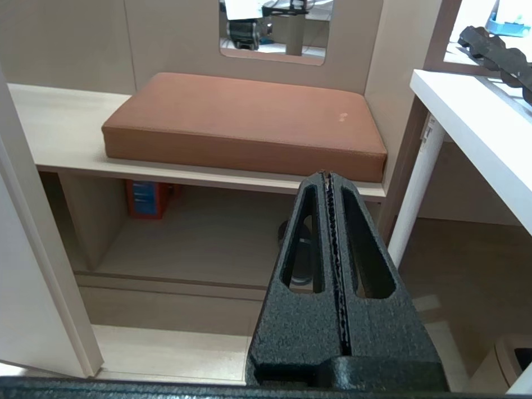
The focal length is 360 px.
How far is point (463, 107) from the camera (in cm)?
53.1
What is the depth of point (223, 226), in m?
1.226
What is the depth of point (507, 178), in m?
0.380
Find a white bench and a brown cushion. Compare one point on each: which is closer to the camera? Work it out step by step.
White bench: at (520, 168), depth ≈ 37.8 cm
Brown cushion: at (245, 120), depth ≈ 91.1 cm
Depths: 37.8 < 91.1
Closer to the camera: white bench
